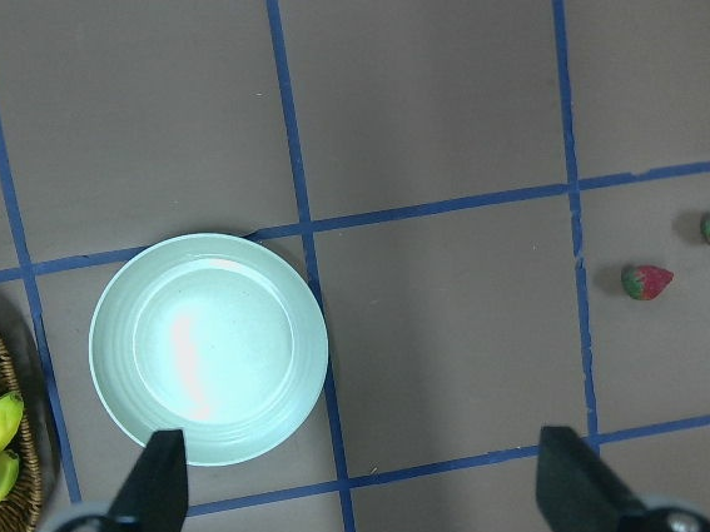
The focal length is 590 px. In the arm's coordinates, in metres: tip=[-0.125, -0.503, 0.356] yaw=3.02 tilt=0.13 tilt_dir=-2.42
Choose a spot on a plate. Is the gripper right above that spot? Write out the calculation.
Plate: at (210, 343)
Where the gripper would land: (308, 301)
Offset right in the image ≈ -0.083 m
Offset up in the image ≈ -0.036 m
Image right, in the arm's axes = (cos(yaw), sin(yaw)) = (cos(3.02), sin(3.02)) = (-0.993, 0.121)
Image up, in the arm's axes = (-sin(yaw), cos(yaw)) = (-0.121, -0.993)
Move = offset right · image right + offset up · image up = -0.083 · (-0.993, 0.121) + (-0.036) · (-0.121, -0.993) = (0.087, 0.026) m
Goal = tip + move = (-0.125, -0.503) + (0.087, 0.026) = (-0.038, -0.477) m
Length of the move = √(0.087² + 0.026²) = 0.091 m
Lined up (within 0.02 m)? 0.091 ≥ 0.02, so no
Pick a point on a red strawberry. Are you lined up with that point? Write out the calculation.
Red strawberry: at (644, 282)
Where the gripper would land: (308, 301)
Offset right in the image ≈ 0.289 m
Offset up in the image ≈ 0.011 m
Image right, in the arm's axes = (cos(yaw), sin(yaw)) = (cos(3.02), sin(3.02)) = (-0.993, 0.121)
Image up, in the arm's axes = (-sin(yaw), cos(yaw)) = (-0.121, -0.993)
Move = offset right · image right + offset up · image up = 0.289 · (-0.993, 0.121) + 0.011 · (-0.121, -0.993) = (-0.288, 0.024) m
Goal = tip + move = (-0.125, -0.503) + (-0.288, 0.024) = (-0.413, -0.479) m
Length of the move = √((-0.288)² + 0.024²) = 0.289 m
Lined up (within 0.02 m)? 0.289 ≥ 0.02, so no
